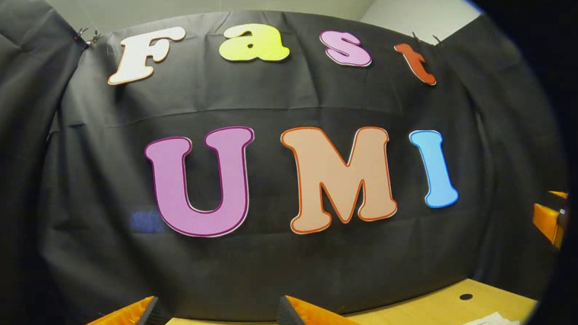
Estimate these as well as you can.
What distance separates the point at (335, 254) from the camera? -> The point at (335, 254) sits 57.1 cm from the camera.
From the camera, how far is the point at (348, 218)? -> The z-distance from the camera to the point at (348, 218) is 59.1 cm.
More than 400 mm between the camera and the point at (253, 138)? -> Yes.
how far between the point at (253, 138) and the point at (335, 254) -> The vector from the point at (253, 138) to the point at (335, 254) has a length of 40.6 cm.
